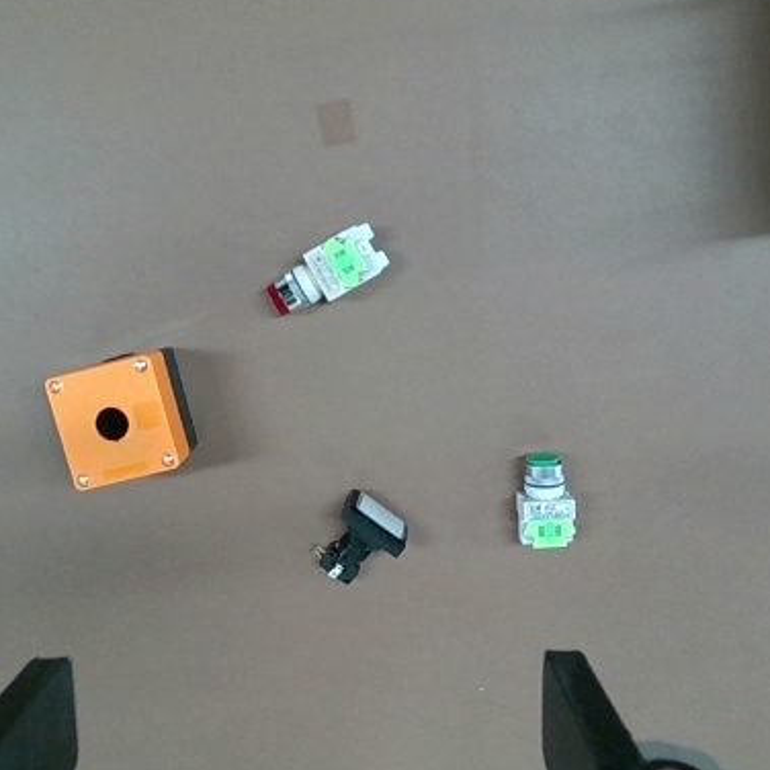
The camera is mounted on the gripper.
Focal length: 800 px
<question>Which direction would be a mistaken instruction for sliding from the green-capped switch located at (545, 502) over to the red button located at (328, 275) in this image, right or left?
(A) right (B) left</question>
<answer>(A) right</answer>
<question>If the arm adds an item to the left end of the row formed by the green-capped switch located at (545, 502) and the red button located at (328, 275), which one does it go next to, the green-capped switch located at (545, 502) or the red button located at (328, 275)?
(A) the green-capped switch (B) the red button</question>
<answer>(B) the red button</answer>
<question>If this photo were mirrored left to right, would the part of the orange box located at (121, 422) end up on the left half?
(A) yes (B) no</question>
<answer>(B) no</answer>
<question>If x were measured leftward from the right edge, which of the orange box located at (121, 422) and the image centre would have the higher x, the object or the centre?
(A) the object (B) the centre</question>
<answer>(A) the object</answer>
